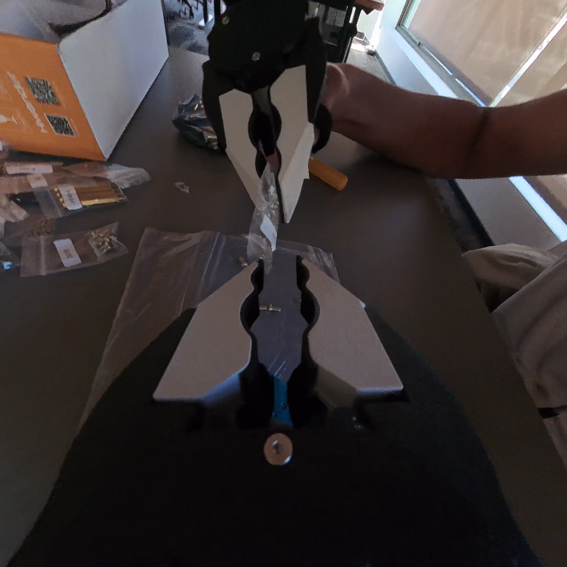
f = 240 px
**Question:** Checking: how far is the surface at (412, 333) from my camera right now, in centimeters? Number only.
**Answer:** 20.4

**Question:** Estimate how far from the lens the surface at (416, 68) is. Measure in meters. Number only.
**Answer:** 2.746

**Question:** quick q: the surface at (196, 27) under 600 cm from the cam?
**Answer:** Yes.

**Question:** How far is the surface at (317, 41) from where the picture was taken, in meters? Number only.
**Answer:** 0.156

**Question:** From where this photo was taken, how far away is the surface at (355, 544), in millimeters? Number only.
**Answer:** 38

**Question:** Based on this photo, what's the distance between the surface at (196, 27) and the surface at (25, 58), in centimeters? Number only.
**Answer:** 396.9

